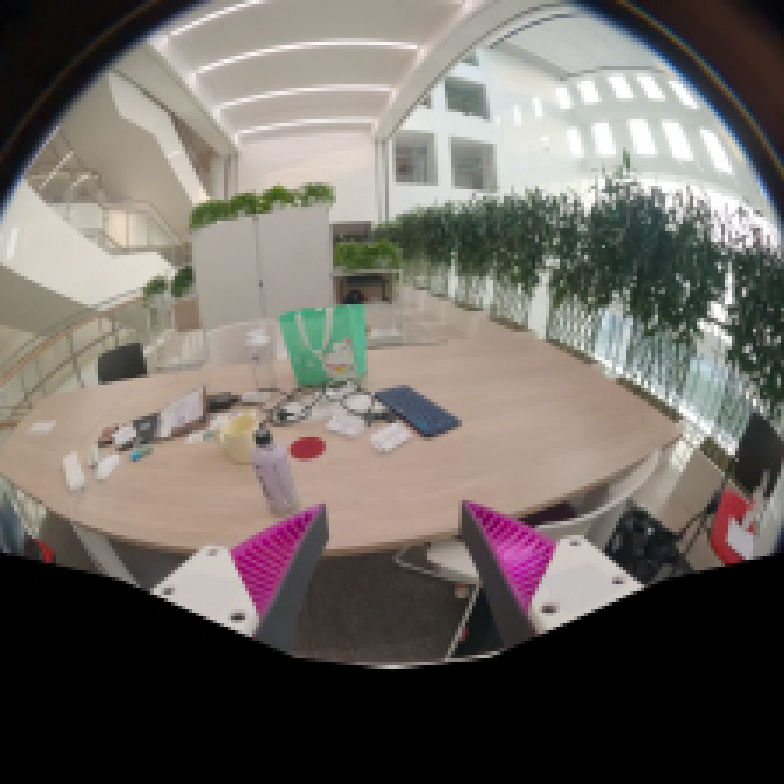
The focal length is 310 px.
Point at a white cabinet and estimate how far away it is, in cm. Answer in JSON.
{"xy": [260, 264], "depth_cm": 268.6}
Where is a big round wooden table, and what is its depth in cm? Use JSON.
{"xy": [491, 393], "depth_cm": 97.6}
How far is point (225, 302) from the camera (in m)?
2.738
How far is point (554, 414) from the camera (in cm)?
83.8
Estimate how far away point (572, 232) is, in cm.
208.9
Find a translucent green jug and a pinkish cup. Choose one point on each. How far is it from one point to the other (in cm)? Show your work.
Translucent green jug: pixel (323, 344), depth: about 97.5 cm
Pinkish cup: pixel (274, 481), depth: about 47.7 cm
Offset across the image: about 30.5 cm
Depth offset = 97.5 - 47.7 = 49.8 cm
Distance = sqrt(offset across the image^2 + depth offset^2) = sqrt(30.5^2 + 49.8^2) = 58.4 cm
